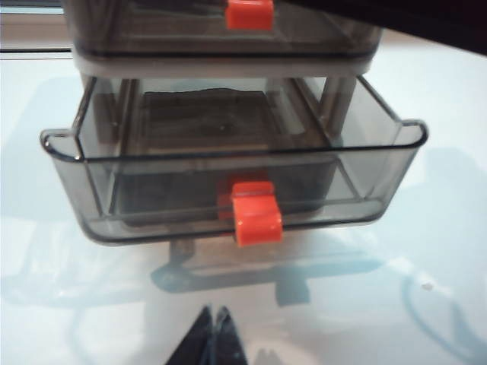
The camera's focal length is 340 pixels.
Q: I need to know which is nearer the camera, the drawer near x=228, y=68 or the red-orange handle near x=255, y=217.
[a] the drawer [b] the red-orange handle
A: b
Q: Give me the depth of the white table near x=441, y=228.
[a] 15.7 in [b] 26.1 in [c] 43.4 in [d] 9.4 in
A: d
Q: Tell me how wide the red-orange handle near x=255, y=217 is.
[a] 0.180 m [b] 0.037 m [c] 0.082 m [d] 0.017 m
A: d
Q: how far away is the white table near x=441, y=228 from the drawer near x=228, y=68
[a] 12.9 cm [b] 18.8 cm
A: b
